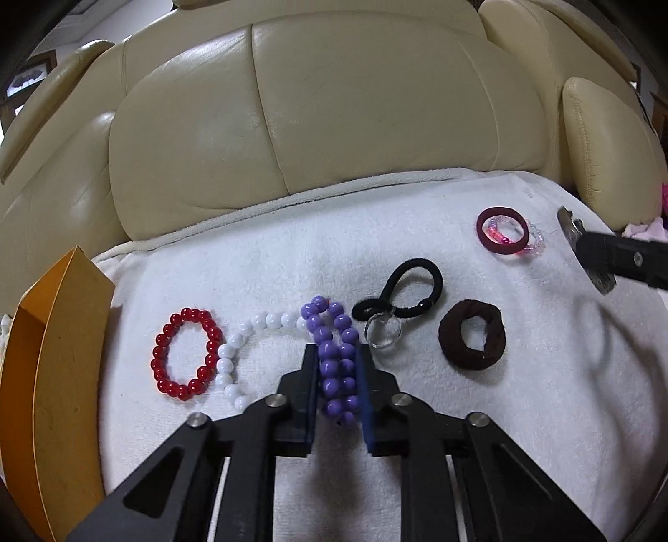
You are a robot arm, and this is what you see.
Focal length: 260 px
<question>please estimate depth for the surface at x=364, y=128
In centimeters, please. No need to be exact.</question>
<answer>21 centimeters</answer>
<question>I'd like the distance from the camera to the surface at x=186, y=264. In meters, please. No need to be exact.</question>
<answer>0.20 meters</answer>
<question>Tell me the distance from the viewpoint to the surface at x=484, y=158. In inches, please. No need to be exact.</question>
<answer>10 inches</answer>
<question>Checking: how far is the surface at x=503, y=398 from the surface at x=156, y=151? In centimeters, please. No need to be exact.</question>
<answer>37 centimeters</answer>
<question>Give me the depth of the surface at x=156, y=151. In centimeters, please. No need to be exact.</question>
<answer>21 centimeters</answer>
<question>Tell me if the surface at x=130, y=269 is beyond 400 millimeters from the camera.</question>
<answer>no</answer>
